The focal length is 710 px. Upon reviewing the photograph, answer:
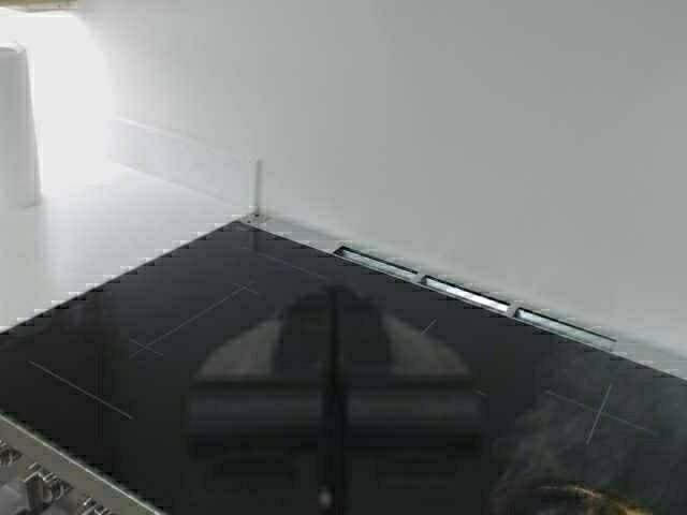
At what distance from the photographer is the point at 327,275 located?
1028 mm

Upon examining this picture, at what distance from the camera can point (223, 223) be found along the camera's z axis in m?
1.146

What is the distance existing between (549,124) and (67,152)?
0.912m

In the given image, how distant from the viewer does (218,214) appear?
3.868 feet

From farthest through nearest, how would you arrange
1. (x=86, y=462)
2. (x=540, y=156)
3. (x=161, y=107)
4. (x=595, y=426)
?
(x=161, y=107) > (x=540, y=156) > (x=595, y=426) > (x=86, y=462)

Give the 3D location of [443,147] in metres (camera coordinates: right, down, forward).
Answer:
(0.137, -0.188, 0.992)

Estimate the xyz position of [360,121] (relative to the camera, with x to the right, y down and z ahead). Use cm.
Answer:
(2.1, -23.5, 104.1)

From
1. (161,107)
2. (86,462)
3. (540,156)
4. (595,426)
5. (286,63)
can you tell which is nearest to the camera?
(86,462)

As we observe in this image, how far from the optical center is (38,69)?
132.3cm

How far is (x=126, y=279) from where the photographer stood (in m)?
0.962

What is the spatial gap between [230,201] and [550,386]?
626 mm

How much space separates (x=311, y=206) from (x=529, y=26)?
16.91 inches

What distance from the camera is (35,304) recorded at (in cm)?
89.3

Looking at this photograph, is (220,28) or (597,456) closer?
(597,456)

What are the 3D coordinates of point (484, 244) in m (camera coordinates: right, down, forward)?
(0.198, -0.054, 1.016)

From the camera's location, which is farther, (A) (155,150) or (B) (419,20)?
(A) (155,150)

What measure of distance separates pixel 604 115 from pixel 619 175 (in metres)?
0.078

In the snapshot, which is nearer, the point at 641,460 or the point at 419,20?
the point at 641,460

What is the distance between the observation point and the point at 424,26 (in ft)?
3.090

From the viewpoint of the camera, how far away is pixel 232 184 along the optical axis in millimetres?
1194

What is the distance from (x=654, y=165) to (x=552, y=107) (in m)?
0.143

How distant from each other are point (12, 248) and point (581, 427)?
2.606 feet

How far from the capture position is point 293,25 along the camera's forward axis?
1035 mm
